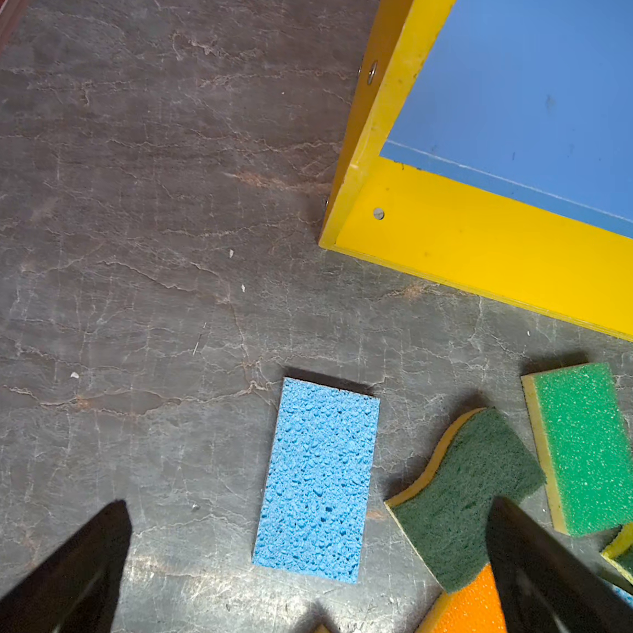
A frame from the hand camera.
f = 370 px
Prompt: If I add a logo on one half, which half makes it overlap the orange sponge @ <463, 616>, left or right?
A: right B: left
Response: A

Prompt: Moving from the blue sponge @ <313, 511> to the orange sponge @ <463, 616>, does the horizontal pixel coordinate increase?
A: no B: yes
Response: B

